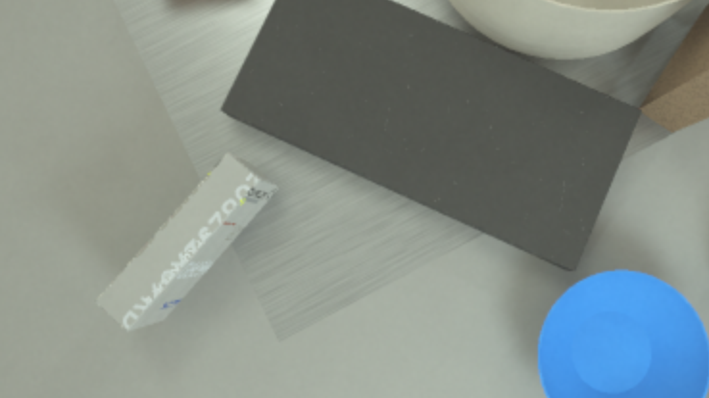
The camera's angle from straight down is 6 degrees.
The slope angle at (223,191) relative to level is 0 degrees.
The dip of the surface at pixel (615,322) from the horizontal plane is 2 degrees.
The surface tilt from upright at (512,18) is 2 degrees.
